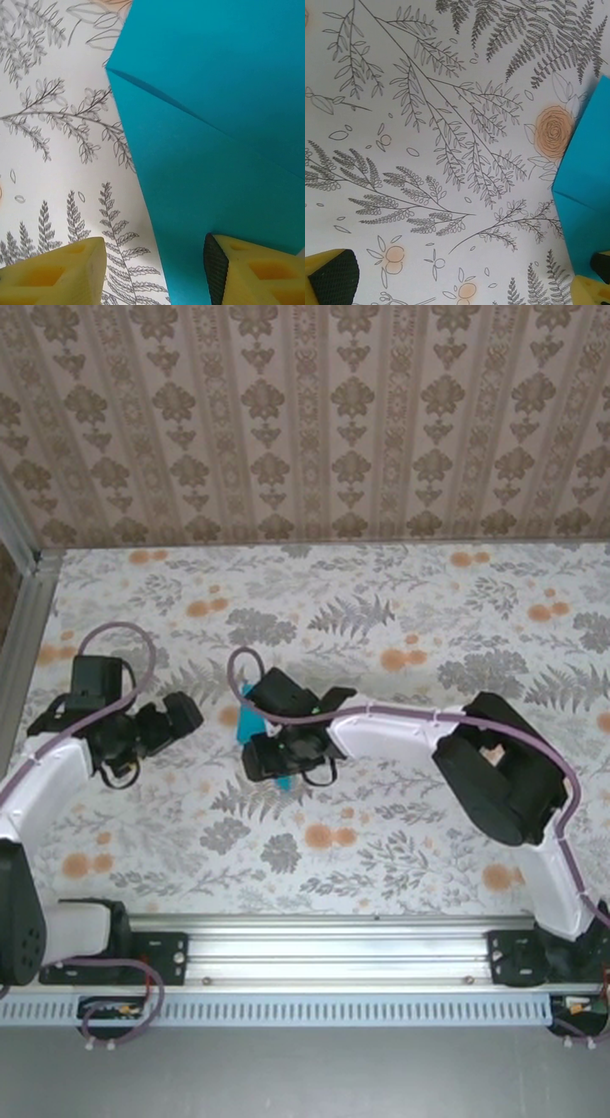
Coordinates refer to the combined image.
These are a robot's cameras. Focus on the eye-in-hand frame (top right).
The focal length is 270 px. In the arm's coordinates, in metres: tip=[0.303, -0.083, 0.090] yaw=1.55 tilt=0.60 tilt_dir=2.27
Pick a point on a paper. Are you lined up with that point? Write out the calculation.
Paper: pixel (606, 175)
Spot straight below the gripper: (427, 211)
Offset right in the image: about 0.155 m
Offset up in the image: about 0.010 m
Image right, in the arm's axes = (cos(yaw), sin(yaw)) = (cos(1.55), sin(1.55)) = (0.021, 1.000)
Image up, in the arm's axes = (-sin(yaw), cos(yaw)) = (-1.000, 0.021)
Move = offset right * image right + offset up * image up = 0.155 * (0.021, 1.000) + 0.010 * (-1.000, 0.021) = (-0.007, 0.155) m
New position = tip + move = (0.303, -0.083) + (-0.007, 0.155) = (0.296, 0.072) m
Distance to move = sqrt((-0.007)^2 + 0.155^2) = 0.155 m
Lined up (within 0.02 m)? 0.155 >= 0.02, so no
